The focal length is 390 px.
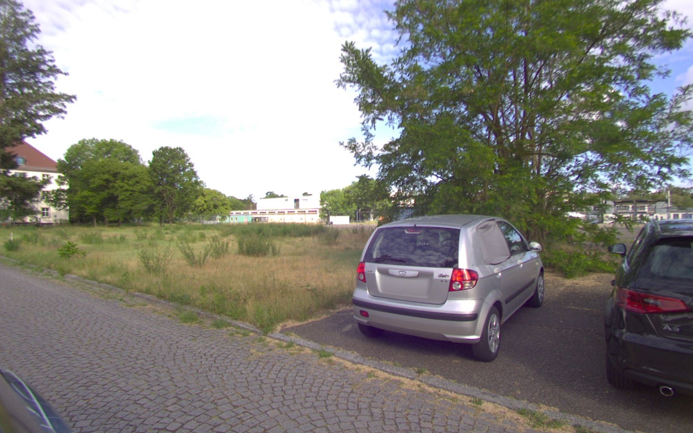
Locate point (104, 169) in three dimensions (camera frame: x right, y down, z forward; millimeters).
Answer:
(-38368, -7189, 60815)

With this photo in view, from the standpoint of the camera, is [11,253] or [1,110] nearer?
[11,253]

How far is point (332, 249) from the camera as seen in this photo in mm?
15682

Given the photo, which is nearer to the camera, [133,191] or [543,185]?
[543,185]

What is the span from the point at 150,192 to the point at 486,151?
5769 centimetres

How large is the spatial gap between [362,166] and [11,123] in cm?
6280

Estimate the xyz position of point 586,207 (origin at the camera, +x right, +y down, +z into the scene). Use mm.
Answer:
(8333, -308, 13491)

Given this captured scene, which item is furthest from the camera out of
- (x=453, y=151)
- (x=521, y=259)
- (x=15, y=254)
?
(x=15, y=254)

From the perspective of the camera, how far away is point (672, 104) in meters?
7.38

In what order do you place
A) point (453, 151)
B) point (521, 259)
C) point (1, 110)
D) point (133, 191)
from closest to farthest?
point (521, 259) < point (453, 151) < point (1, 110) < point (133, 191)

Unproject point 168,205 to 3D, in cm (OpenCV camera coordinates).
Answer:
(-2713, -161, 5853)

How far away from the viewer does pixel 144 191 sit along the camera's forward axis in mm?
56782

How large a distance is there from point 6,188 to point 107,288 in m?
53.6

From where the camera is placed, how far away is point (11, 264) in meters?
13.6

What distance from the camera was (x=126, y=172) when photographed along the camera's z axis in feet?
200

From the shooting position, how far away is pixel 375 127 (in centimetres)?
900

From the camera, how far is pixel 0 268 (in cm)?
1253

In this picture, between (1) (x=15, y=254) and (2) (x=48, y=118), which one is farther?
(2) (x=48, y=118)

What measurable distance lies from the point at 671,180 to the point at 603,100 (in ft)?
8.96

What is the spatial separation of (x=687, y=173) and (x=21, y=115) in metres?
63.8

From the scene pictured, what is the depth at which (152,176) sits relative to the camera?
174ft

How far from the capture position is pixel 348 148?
11637 mm

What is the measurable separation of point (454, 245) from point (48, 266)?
1295 centimetres
